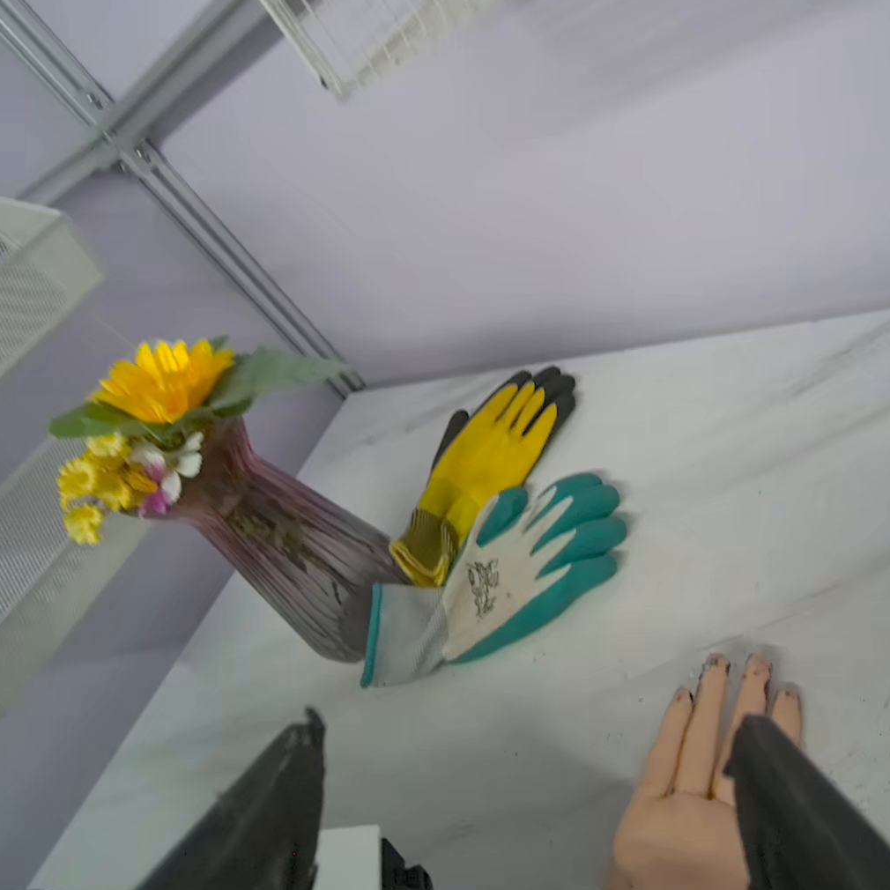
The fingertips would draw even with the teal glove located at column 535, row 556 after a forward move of 28.4 centimeters.
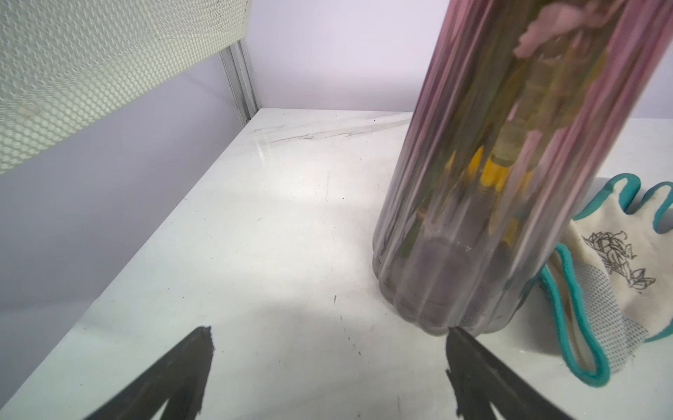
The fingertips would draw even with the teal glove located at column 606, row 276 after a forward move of 6.0 centimeters.
